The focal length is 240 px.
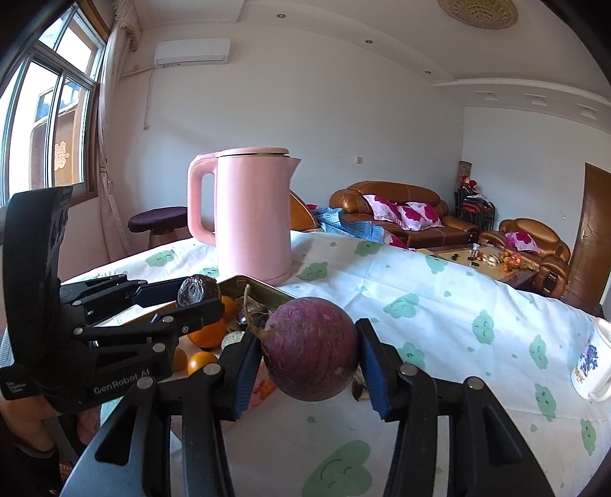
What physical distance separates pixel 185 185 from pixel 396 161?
276.8 centimetres

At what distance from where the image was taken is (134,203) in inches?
73.42

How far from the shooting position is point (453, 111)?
3.083 metres

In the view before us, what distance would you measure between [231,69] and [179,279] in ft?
8.849

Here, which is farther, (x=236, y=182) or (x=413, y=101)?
(x=413, y=101)

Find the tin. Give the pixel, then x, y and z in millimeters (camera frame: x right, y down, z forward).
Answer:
(264, 288), at (-61, 34, 316)

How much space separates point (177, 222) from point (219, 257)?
1.643 metres

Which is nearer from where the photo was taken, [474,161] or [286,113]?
[286,113]

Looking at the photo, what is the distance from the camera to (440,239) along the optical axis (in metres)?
2.432

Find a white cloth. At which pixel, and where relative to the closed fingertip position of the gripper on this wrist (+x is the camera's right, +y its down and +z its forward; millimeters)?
(438, 306), offset (212, 33, 207)

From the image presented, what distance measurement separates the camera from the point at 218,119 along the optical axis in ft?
6.373

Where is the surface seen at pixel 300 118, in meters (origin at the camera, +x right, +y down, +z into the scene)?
(-0.091, -1.631, 2.285)

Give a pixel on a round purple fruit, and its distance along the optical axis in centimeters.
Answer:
(311, 350), 8.8 centimeters

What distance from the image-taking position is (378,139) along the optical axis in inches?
108.72

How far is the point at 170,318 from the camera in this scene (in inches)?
4.81

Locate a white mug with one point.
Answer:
(591, 363)

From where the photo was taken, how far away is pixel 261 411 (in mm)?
181

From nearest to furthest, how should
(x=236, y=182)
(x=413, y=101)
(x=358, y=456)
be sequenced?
(x=358, y=456) → (x=236, y=182) → (x=413, y=101)

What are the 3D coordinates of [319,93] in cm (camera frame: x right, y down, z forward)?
(13.4, -200.5, 223.9)

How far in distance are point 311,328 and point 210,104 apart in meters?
2.604

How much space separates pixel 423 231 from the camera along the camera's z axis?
96.94 inches
